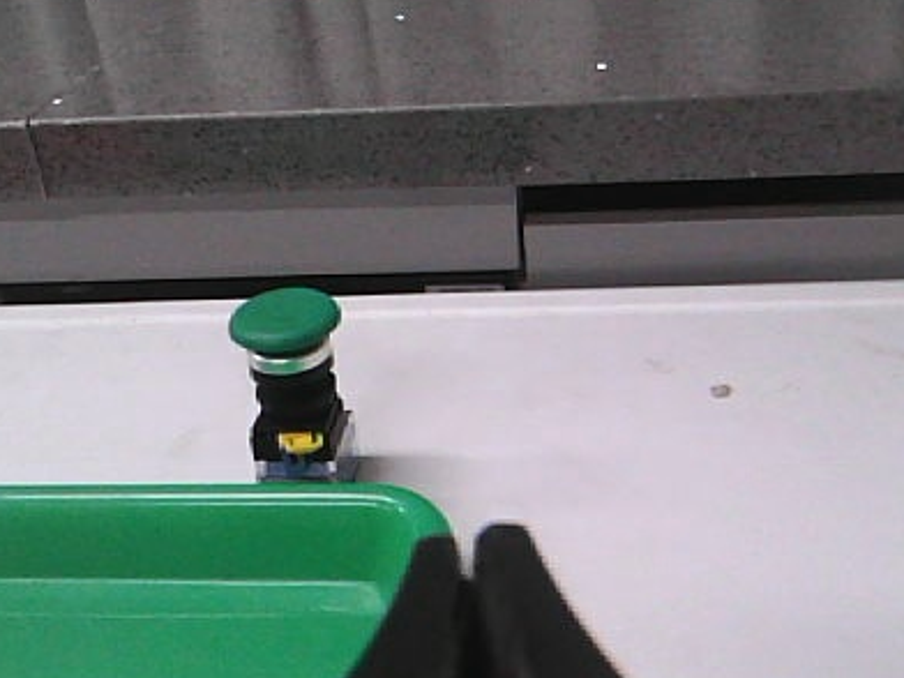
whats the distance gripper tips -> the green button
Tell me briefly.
27.5 cm in a straight line.
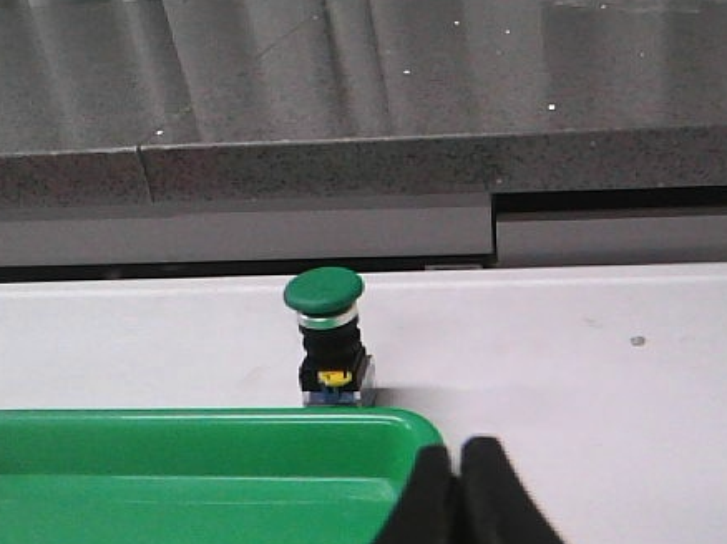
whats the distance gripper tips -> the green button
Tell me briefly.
27.6 cm in a straight line.
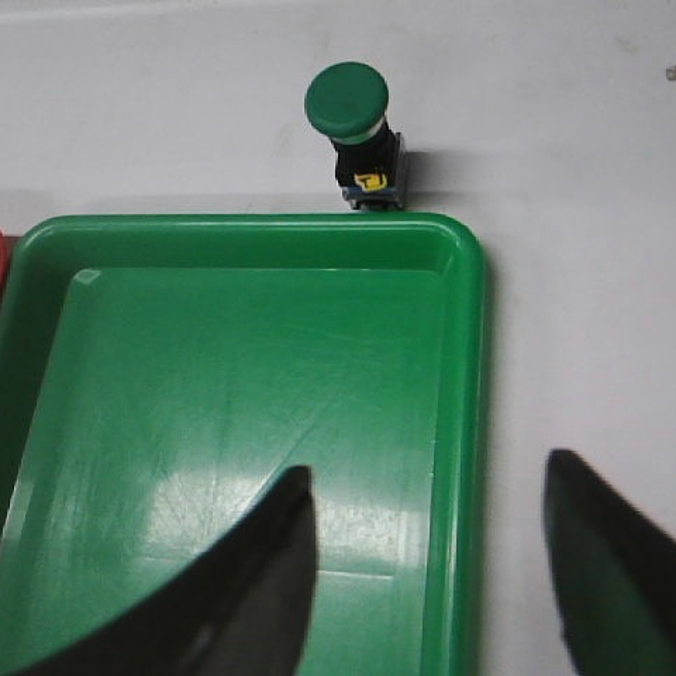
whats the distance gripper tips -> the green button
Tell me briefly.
23.7 cm in a straight line.
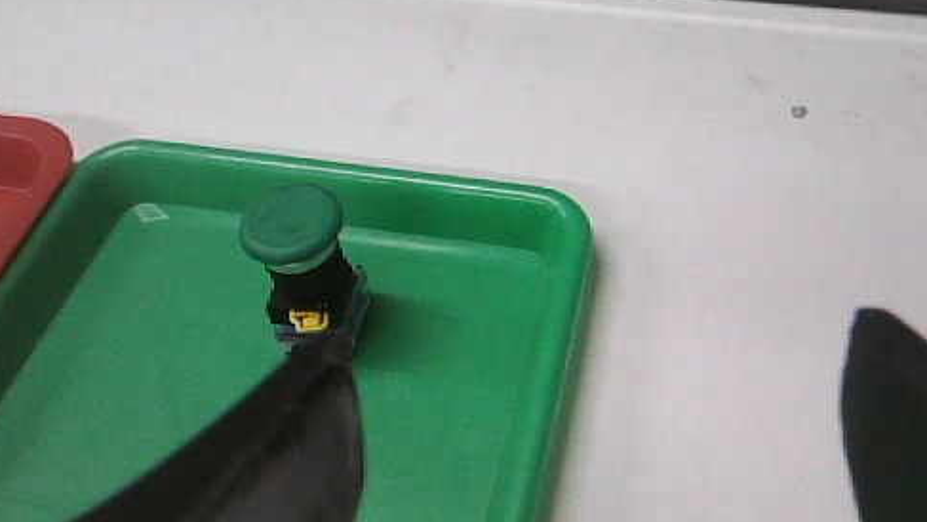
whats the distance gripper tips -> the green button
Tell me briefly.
26.8 cm in a straight line.
